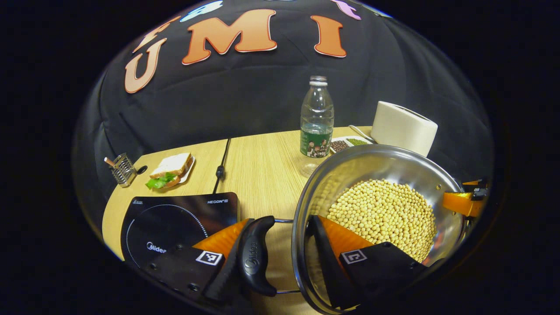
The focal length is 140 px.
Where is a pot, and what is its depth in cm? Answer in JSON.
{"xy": [376, 162], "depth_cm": 19.0}
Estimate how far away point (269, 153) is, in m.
0.394
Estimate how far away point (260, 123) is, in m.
0.504
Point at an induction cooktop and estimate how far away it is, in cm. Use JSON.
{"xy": [175, 218], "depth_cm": 14.7}
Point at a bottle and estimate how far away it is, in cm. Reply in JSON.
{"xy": [316, 118], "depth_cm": 21.5}
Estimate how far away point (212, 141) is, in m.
0.516
